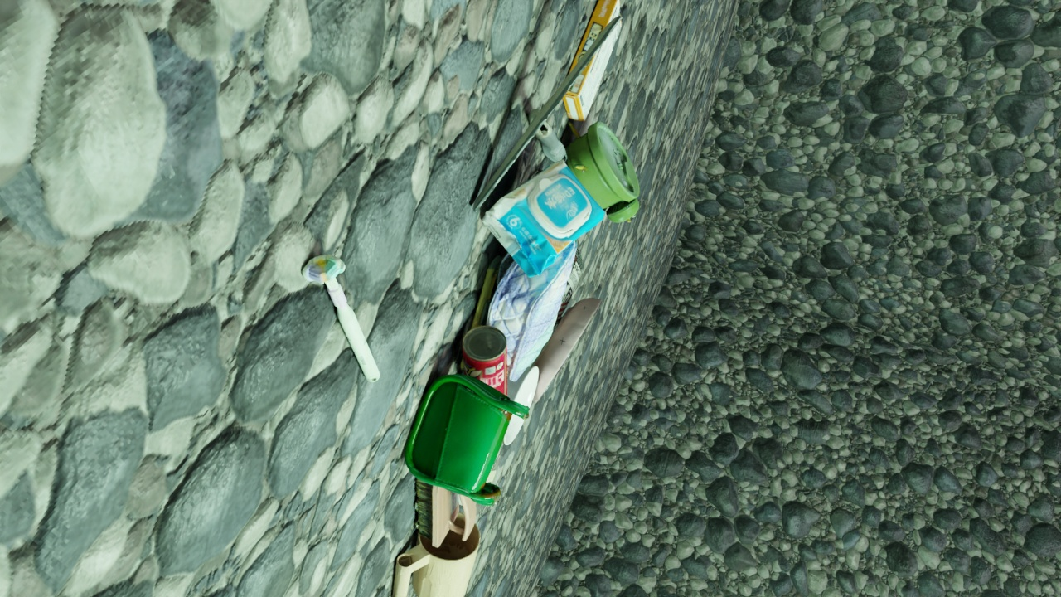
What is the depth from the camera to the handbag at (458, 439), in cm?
86.0
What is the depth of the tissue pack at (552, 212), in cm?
85.3
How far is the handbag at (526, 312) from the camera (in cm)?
95.8
